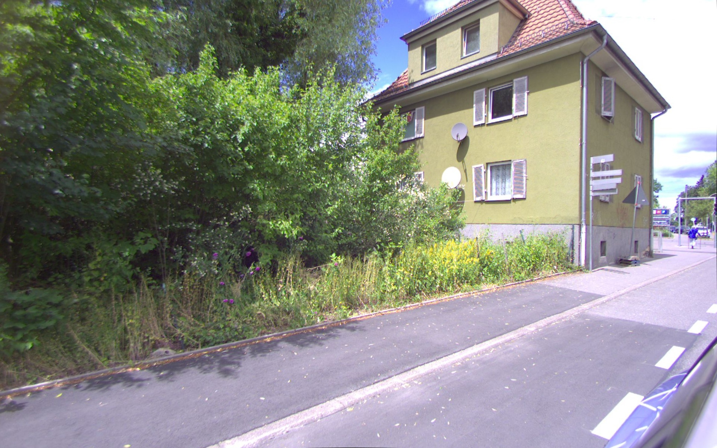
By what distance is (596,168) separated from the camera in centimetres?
1209

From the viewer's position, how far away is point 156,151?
15.1ft

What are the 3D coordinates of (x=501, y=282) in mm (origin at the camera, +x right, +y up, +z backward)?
(3304, -1353, -8269)

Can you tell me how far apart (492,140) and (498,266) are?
637 centimetres

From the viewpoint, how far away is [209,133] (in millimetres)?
5072

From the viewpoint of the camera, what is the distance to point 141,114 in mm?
4899

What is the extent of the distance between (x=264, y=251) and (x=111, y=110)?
2711 mm

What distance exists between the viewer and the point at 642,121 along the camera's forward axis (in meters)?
15.6

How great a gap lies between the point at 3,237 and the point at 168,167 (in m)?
2.10

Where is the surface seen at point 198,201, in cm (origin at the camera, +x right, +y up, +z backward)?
(-247, 29, -590)

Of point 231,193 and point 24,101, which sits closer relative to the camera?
point 24,101

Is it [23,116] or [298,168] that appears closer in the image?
[23,116]

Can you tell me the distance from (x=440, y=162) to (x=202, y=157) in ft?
37.8

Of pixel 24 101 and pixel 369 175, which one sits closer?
pixel 24 101

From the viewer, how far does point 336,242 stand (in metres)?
6.92

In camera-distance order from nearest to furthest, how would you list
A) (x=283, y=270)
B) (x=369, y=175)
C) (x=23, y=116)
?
1. (x=23, y=116)
2. (x=283, y=270)
3. (x=369, y=175)

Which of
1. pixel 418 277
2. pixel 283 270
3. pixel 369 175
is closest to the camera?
pixel 283 270

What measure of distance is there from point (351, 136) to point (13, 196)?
16.4 feet

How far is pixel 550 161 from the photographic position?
11.9 m

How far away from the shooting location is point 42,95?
3.15 metres

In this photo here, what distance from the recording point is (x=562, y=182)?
460 inches

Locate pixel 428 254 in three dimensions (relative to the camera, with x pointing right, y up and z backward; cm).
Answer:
(150, -67, -743)

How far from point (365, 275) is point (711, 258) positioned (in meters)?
18.6
